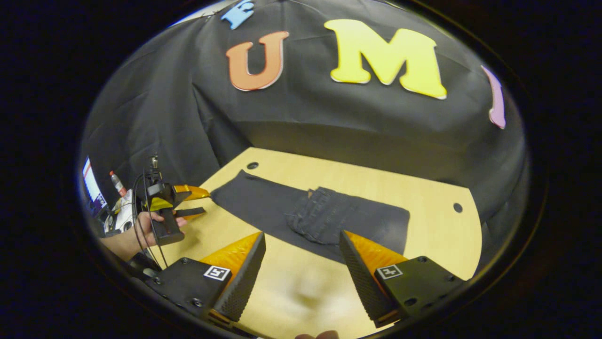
Operator: What distance separates the spot at (305, 192) from the camera?
Robot: 45.6 cm.
Operator: How far away does the spot at (199, 127) sit from the point where this was shot?
Robot: 62.3 cm.
Operator: The spot at (346, 81) vs the spot at (244, 118): is the first one farther from the camera? (yes/no)
Robot: No.
